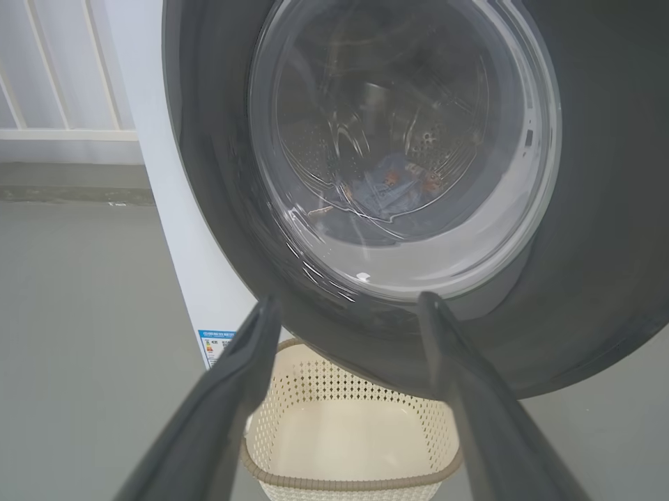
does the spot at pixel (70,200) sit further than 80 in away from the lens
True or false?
False
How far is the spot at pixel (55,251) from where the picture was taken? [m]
Approximately 0.984 m
